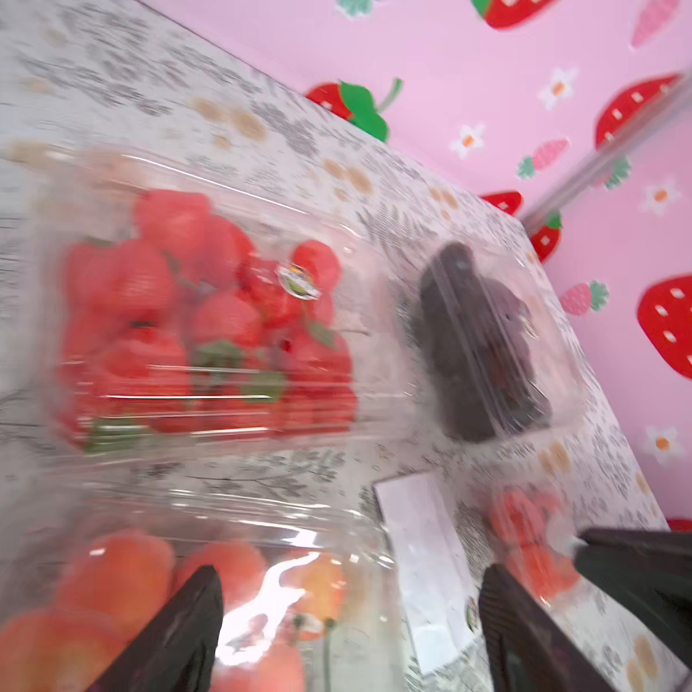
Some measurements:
- How much farther forward along the gripper's axis is the orange-pink box at [126, 577] than the fingertips? Answer in a sentence.
- Looking down the gripper's axis, the fingertips are behind the orange-pink box at [126, 577] by 1.4 inches.
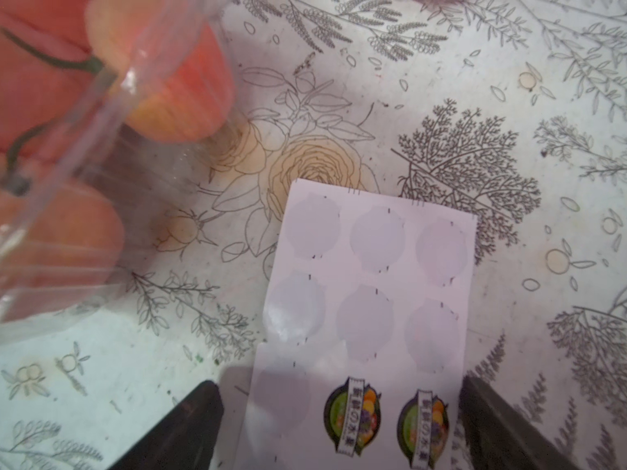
- How much farther forward along the gripper's axis is the white sticker sheet at [377, 276] than the fingertips? Answer in a sentence.
- Looking down the gripper's axis, the fingertips are behind the white sticker sheet at [377, 276] by 1.0 inches.
